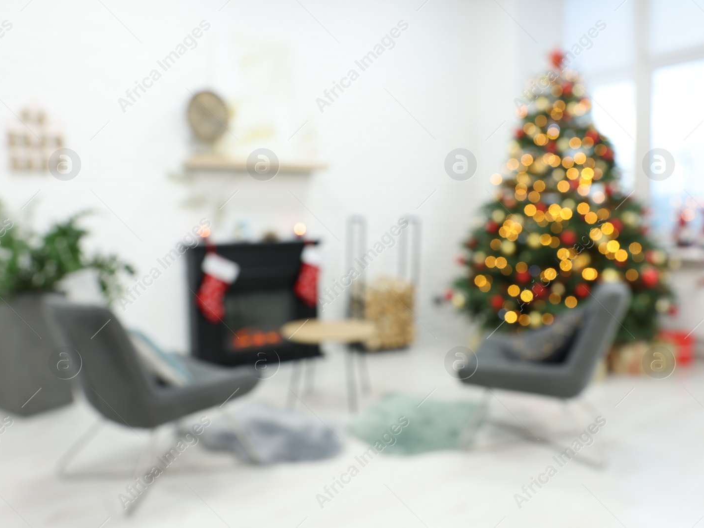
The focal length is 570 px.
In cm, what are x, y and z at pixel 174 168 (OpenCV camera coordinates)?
(-131, -71, 426)

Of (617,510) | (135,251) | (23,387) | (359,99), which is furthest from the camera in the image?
(359,99)

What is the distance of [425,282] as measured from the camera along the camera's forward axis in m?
5.57

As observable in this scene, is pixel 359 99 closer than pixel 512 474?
No

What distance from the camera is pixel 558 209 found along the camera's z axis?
4212mm

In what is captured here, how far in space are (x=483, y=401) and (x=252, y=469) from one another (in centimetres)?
129

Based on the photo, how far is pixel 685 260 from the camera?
15.0 ft

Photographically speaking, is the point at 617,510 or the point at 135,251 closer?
the point at 617,510

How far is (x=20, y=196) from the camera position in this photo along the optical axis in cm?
369

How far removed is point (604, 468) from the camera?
2.69 m

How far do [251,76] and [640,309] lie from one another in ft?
11.1

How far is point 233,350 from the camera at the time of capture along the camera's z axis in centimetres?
447

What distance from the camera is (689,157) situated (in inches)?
188

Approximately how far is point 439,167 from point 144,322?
10.1 feet

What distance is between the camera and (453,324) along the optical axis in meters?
5.81

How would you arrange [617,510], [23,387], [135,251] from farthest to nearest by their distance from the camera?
1. [135,251]
2. [23,387]
3. [617,510]

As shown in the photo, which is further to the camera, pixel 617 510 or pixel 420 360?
pixel 420 360

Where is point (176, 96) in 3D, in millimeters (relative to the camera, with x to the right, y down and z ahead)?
(-1288, -1227, 4235)

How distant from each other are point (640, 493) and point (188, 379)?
2.07m

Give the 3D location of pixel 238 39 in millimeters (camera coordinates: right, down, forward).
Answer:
(-870, -1719, 4407)

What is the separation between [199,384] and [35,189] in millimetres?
2082

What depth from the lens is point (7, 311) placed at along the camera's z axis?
342 centimetres

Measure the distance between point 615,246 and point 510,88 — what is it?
6.50 ft
